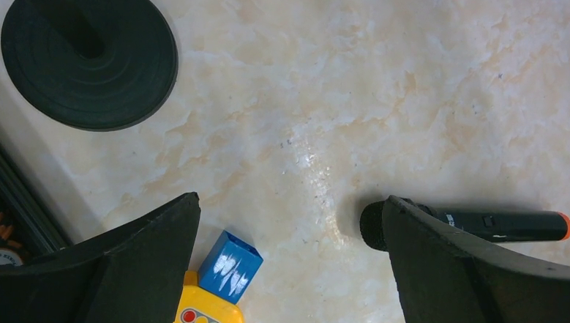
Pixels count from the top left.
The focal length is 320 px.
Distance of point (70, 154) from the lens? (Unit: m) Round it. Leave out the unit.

0.23

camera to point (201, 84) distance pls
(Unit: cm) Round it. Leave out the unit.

25

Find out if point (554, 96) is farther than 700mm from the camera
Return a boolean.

False

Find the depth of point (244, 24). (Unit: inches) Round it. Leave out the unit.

10

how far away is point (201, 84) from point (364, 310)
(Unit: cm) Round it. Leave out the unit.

25

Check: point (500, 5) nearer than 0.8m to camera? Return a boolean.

True

